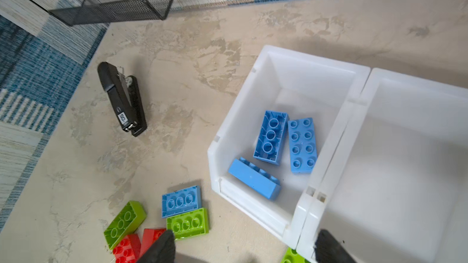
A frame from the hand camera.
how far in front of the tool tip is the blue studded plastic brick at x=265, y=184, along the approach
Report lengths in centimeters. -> 12.1cm.
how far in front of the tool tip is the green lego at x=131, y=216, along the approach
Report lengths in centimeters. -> 16.2cm.
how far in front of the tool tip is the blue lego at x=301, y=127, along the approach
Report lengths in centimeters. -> 16.3cm.
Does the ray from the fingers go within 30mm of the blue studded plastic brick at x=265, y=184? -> No.
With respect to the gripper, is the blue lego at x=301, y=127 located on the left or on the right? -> Right.
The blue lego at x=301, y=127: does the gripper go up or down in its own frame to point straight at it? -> Down.
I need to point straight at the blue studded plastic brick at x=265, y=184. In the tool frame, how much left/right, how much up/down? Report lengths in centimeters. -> Right by 2.6cm / down by 7.0cm.
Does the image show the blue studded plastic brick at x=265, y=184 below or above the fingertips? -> Above.
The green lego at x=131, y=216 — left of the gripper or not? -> Yes.
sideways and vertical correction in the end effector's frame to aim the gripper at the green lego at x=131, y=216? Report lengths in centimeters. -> Left by 17.5cm / down by 16.3cm.
